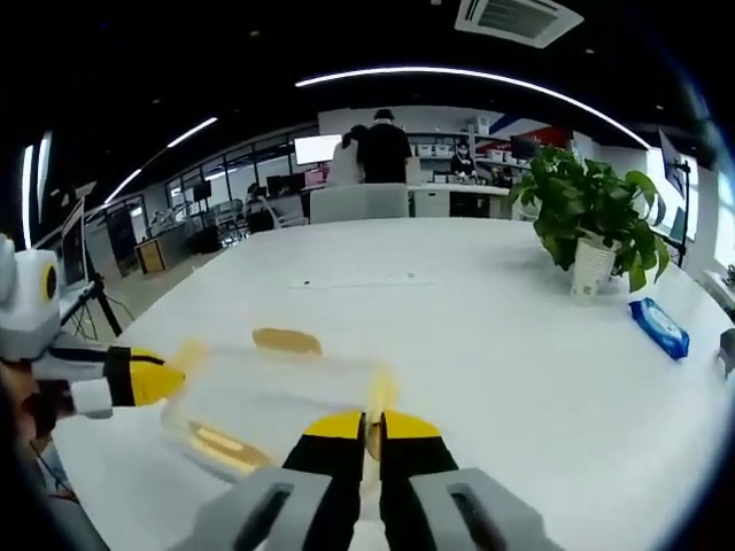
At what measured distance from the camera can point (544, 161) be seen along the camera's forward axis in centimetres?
35.0

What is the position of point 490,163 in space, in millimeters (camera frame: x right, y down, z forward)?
(1737, -1855, 2787)

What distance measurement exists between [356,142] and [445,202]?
1.149 meters

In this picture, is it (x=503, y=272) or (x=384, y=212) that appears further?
(x=384, y=212)

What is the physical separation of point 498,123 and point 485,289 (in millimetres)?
3824

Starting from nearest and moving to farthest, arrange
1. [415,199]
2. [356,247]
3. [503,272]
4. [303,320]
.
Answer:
[303,320] → [503,272] → [356,247] → [415,199]

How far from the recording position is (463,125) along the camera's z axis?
2912 millimetres

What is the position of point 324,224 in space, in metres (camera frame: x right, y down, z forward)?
(-0.198, -0.300, 1.017)

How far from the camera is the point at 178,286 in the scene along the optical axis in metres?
0.564

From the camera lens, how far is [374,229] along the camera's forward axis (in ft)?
2.796

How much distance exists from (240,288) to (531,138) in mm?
4125

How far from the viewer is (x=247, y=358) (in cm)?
27.7

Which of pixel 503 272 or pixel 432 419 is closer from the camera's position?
pixel 432 419

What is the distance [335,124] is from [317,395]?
164.61 inches

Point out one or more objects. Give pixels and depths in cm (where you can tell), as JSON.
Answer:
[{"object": "blue pack", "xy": [658, 328]}, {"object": "potted plant", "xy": [597, 229]}, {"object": "container", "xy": [276, 383], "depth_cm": 23.5}]

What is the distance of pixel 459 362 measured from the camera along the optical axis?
263mm

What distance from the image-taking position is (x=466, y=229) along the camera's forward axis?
805 millimetres

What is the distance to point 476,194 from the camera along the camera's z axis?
8.076 feet
